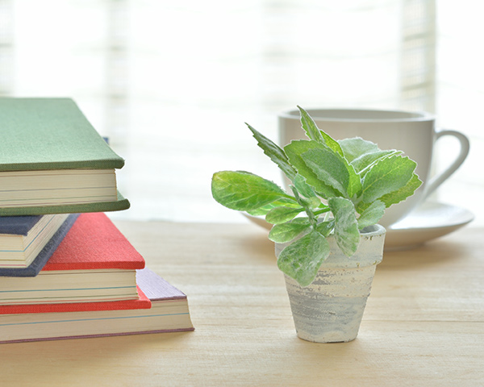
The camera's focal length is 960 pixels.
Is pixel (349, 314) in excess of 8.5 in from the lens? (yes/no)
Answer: yes
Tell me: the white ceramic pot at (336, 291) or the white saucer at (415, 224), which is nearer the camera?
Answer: the white ceramic pot
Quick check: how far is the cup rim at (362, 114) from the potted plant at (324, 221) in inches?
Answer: ~9 in
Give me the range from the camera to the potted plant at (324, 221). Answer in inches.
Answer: ~17 in
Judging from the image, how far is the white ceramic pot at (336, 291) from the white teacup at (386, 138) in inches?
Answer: ~6 in
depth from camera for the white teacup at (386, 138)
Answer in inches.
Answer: ~23 in
